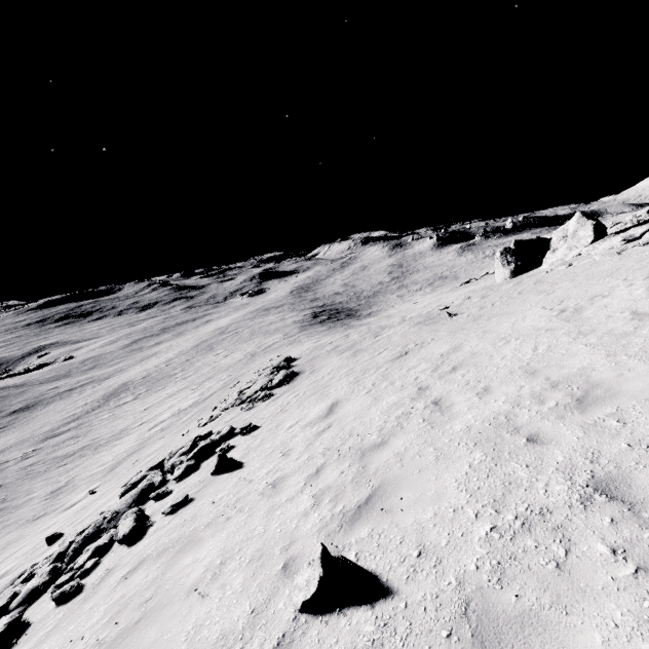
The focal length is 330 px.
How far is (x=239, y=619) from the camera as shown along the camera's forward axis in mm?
4304

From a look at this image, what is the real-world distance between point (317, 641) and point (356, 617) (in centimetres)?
48

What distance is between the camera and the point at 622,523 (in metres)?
3.34

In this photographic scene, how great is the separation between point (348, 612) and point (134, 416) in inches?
1252

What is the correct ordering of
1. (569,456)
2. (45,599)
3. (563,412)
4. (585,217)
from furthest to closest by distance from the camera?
(585,217), (45,599), (563,412), (569,456)

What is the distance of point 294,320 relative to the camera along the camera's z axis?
163 ft

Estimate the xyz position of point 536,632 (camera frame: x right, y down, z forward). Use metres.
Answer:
(1.78, 2.59, 2.75)

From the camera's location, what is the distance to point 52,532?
575 inches

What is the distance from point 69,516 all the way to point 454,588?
63.8 feet

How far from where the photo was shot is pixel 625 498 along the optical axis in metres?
3.59

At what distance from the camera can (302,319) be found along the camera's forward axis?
4969 centimetres

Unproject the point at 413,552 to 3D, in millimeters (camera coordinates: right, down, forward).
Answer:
(1099, 2836, 4052)

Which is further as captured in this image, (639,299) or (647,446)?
(639,299)

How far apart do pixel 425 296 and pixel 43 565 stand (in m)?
47.8

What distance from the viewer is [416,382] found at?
32.4 feet

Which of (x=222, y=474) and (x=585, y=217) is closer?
(x=222, y=474)

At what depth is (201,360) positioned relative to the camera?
137 feet

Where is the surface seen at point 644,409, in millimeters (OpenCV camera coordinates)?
(4662, 1244, 4783)

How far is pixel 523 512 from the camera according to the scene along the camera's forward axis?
3.93m

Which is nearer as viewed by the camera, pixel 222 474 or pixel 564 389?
pixel 564 389

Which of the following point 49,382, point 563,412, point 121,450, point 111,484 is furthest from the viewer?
point 49,382

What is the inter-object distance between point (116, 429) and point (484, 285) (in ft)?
108

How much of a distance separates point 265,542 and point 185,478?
22.0ft
